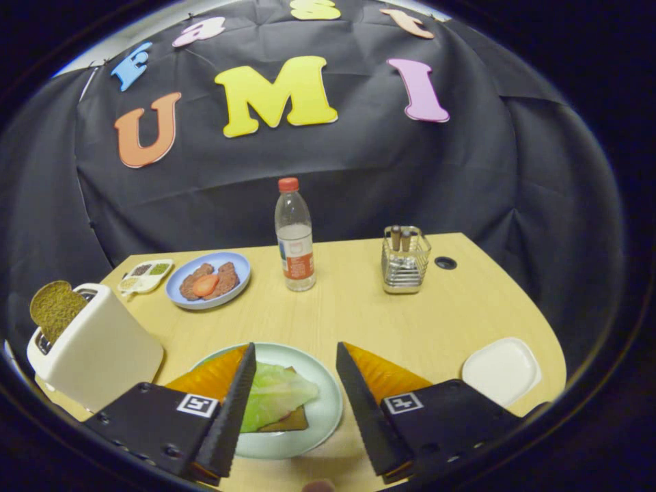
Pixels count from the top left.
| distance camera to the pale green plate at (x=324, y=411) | 17.8 cm. |
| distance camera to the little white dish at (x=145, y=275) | 44.9 cm. |
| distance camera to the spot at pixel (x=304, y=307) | 37.6 cm. |
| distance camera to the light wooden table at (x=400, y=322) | 32.3 cm. |
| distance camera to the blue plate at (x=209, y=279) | 42.1 cm. |
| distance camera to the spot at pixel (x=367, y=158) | 62.3 cm. |
